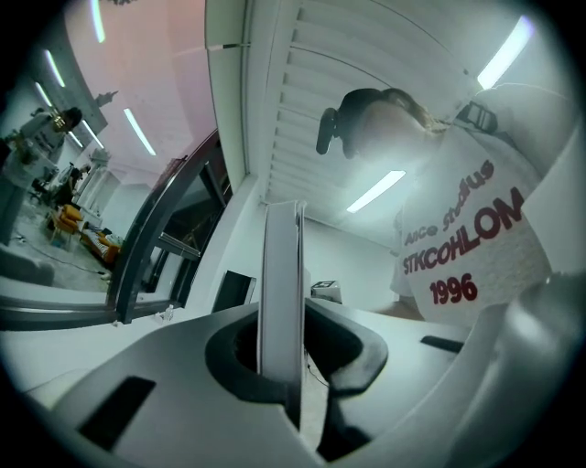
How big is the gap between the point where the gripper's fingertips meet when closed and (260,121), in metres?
1.937

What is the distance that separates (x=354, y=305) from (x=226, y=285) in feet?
9.673

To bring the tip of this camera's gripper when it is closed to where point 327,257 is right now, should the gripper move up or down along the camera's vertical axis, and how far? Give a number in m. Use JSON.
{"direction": "down", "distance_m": 0.570}

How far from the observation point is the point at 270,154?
2.198 metres

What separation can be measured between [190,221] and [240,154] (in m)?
1.130

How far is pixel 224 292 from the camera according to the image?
202.0 centimetres

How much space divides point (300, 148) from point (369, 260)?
3.304 metres

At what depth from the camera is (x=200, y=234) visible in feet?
5.727

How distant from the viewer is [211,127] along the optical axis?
119.7cm

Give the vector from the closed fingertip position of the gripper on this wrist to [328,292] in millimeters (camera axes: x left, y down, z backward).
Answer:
(-73, 86, -185)

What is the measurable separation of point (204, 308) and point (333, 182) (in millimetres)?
2945

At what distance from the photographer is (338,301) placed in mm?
286

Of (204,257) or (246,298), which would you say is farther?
(246,298)

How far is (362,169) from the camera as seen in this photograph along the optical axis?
6.654 ft

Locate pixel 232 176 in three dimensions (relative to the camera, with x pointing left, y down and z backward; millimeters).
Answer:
(843, -771, -1774)

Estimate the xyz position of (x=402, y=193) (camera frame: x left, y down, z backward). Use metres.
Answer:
(-2.058, -0.723, -2.147)

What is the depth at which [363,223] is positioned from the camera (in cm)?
337.4

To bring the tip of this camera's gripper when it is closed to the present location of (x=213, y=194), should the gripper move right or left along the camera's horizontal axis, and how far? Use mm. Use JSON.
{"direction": "left", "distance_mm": 1060}

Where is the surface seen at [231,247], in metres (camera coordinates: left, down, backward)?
(0.970, 0.246, -2.081)

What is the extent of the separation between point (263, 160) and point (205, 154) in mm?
1110

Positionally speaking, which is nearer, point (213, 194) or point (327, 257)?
point (213, 194)

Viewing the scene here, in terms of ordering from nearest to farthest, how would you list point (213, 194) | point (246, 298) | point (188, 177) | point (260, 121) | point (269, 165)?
point (188, 177) < point (260, 121) < point (213, 194) < point (246, 298) < point (269, 165)

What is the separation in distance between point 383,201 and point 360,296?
2.363 meters

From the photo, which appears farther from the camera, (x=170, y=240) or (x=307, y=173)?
(x=307, y=173)

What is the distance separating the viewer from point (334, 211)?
3312 millimetres

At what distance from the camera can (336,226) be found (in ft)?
11.688

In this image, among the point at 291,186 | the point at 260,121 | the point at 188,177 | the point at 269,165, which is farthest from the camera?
the point at 291,186
